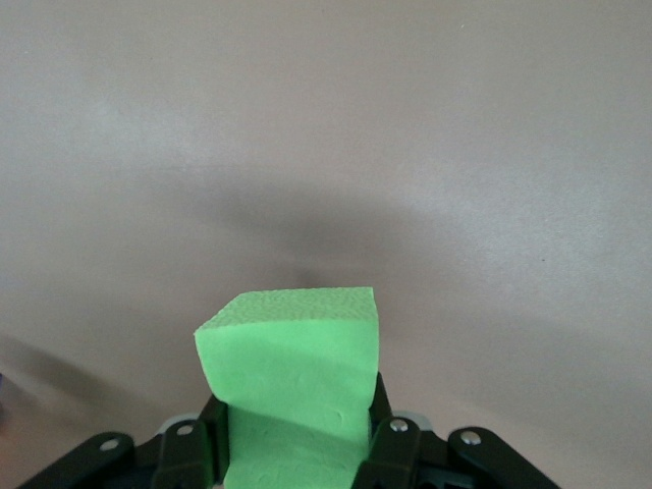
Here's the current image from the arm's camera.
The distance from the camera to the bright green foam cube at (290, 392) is 0.128 metres.
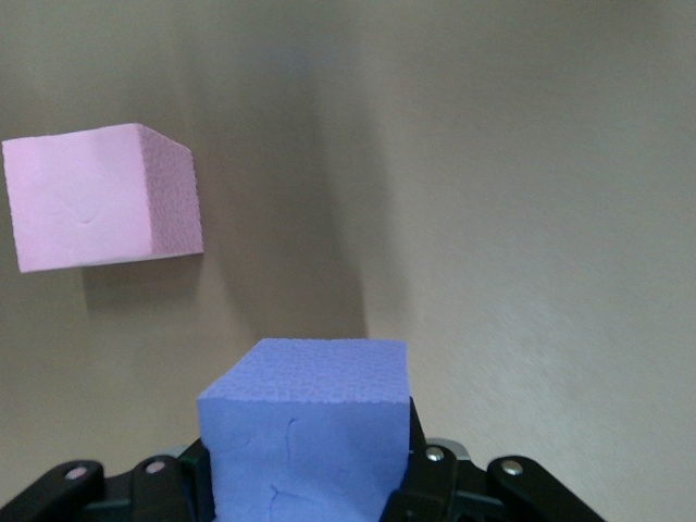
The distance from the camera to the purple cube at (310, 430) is 0.107 metres.
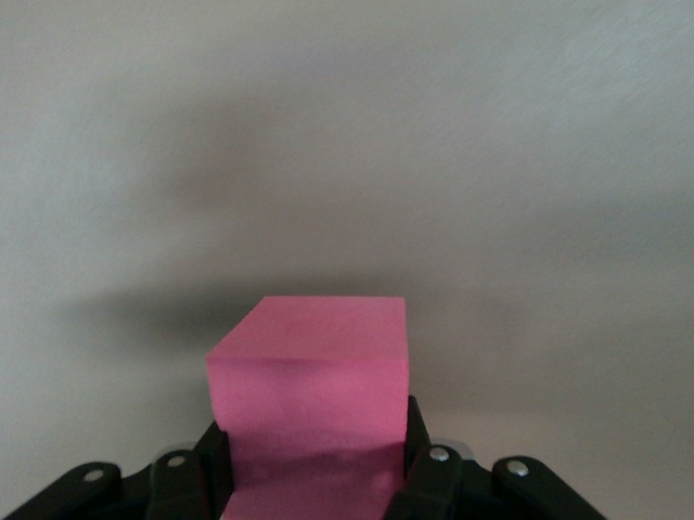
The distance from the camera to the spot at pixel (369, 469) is 0.123 metres.
